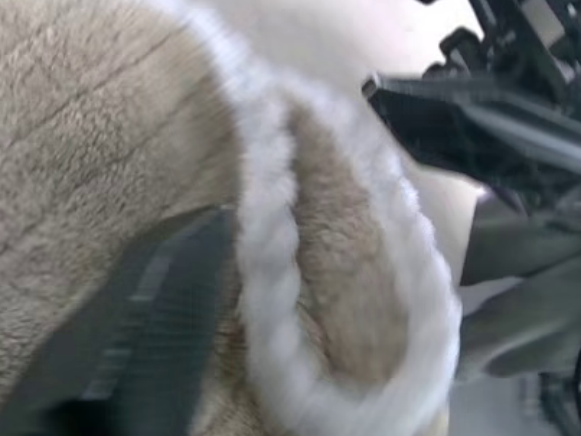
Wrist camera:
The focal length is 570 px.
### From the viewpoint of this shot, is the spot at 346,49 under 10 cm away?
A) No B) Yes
A)

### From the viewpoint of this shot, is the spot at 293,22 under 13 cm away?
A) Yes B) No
B)

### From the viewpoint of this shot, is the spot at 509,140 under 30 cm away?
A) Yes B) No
A)

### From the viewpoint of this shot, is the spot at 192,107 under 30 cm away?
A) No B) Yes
B)

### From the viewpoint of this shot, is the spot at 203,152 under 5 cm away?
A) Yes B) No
B)

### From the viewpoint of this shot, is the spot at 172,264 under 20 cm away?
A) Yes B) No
A)

